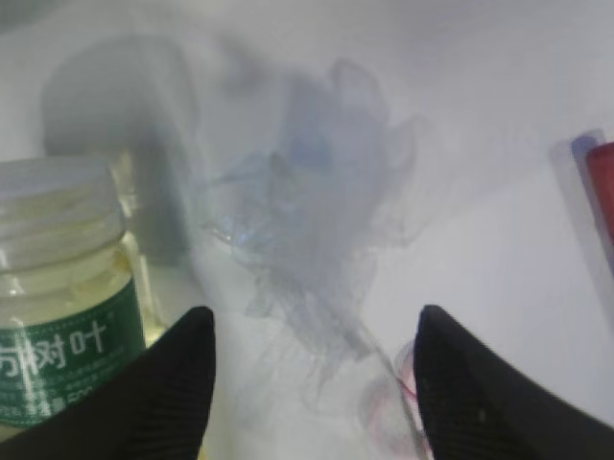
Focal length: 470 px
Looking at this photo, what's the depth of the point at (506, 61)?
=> 6 inches
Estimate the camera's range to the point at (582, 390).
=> 7 inches
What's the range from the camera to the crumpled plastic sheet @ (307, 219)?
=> 6 inches
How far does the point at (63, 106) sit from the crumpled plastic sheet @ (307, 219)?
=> 3 inches
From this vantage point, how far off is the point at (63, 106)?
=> 6 inches
